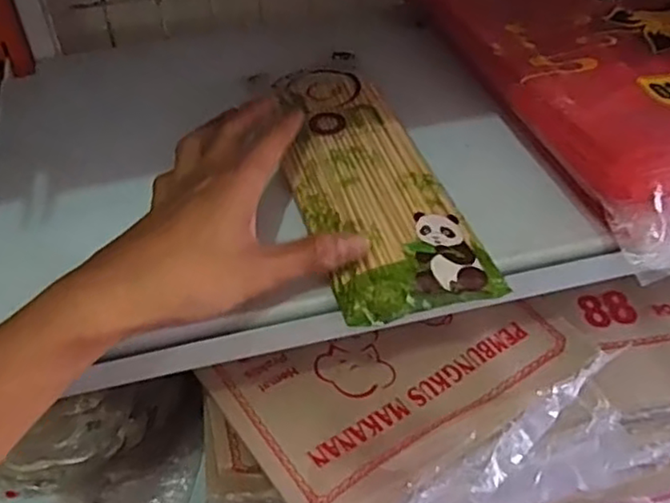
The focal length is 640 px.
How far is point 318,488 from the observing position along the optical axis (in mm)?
425

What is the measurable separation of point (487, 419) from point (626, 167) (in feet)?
0.662

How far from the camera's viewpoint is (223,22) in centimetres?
60.4

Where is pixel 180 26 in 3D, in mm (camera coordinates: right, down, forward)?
(-148, -215, 596)

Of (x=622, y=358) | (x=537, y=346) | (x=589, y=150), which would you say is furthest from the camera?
(x=622, y=358)

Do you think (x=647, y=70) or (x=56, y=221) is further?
(x=647, y=70)

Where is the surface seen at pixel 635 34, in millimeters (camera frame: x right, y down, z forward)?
(213, -155, 477)

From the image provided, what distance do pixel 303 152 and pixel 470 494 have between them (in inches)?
9.77

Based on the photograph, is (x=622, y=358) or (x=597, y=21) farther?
(x=622, y=358)

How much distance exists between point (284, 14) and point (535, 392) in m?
0.405

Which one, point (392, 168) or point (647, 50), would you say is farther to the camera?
point (647, 50)

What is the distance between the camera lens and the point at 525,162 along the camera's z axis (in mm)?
441

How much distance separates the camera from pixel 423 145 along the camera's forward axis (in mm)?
455

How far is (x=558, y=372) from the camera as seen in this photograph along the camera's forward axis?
1.653 ft

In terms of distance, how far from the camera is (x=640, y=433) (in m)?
0.563

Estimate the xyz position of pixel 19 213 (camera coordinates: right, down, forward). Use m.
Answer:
(-0.202, -0.024, 0.392)

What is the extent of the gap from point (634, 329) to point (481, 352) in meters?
0.178

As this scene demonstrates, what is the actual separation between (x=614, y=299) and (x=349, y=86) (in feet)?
1.091

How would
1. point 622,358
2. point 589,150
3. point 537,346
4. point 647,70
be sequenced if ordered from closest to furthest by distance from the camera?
point 589,150
point 647,70
point 537,346
point 622,358

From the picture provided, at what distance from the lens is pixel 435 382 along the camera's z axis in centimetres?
49.1

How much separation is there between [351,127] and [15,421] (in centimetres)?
27.1

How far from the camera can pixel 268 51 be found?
0.636 m

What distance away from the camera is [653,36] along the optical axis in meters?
0.476
